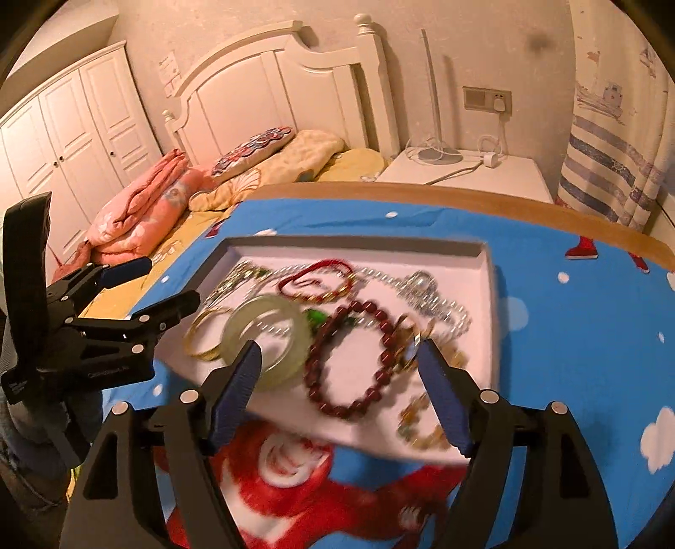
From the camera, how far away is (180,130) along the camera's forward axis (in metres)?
1.33

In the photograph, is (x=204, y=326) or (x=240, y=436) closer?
(x=240, y=436)

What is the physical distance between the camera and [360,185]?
38.3cm

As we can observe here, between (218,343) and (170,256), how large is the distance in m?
0.70

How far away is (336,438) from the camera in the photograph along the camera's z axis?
14.5 centimetres

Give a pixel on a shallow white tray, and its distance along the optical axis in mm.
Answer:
[358,243], 244 mm

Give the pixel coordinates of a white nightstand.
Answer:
(463, 179)

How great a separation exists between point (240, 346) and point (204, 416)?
145mm

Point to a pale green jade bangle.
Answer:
(301, 332)

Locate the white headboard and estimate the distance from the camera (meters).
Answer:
(262,92), 0.936 meters

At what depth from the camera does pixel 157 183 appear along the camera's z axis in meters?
0.86

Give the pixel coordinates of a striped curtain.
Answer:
[611,161]

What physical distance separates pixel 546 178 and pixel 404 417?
40.29 inches

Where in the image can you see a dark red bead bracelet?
(320,380)

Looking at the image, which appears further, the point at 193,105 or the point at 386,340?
the point at 193,105

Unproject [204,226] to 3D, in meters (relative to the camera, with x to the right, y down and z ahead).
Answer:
(-0.491, -0.194, 0.849)

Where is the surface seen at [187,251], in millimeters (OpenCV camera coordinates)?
(-241, -44, 364)

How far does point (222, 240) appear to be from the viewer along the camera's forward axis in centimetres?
29.9

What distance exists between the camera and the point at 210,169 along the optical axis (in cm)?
115.6

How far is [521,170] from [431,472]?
33.87 inches

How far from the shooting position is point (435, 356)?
9.9 centimetres

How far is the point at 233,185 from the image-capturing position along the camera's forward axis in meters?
0.85
